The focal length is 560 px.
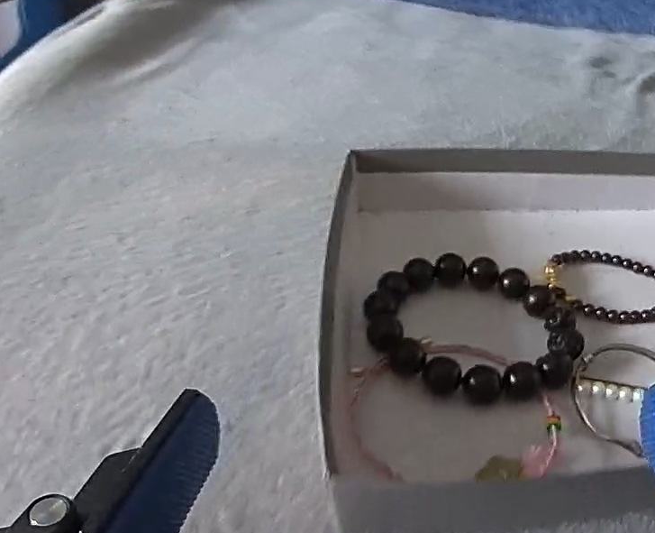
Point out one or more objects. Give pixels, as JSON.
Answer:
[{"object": "pink cord", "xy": [395, 412]}]

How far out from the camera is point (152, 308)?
247mm

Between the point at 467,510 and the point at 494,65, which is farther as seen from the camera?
the point at 494,65

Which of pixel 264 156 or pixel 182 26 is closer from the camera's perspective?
pixel 264 156

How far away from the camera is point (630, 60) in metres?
0.517

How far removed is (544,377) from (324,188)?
174 mm

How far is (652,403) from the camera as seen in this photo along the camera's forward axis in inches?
3.89

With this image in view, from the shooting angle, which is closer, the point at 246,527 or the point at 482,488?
the point at 482,488

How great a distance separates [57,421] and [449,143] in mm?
286

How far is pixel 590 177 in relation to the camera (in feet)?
0.912

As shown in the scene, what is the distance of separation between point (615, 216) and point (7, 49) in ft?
6.083

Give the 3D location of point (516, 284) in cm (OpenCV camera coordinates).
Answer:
(8.2, 0.8, 23.2)

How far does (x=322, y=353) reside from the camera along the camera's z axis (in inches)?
6.71

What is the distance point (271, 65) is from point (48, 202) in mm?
257

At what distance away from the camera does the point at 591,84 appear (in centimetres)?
43.6

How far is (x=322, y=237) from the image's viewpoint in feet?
0.926

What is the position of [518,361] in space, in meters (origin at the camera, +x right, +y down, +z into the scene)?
(0.069, 0.036, 0.194)

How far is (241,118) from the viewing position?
0.400m
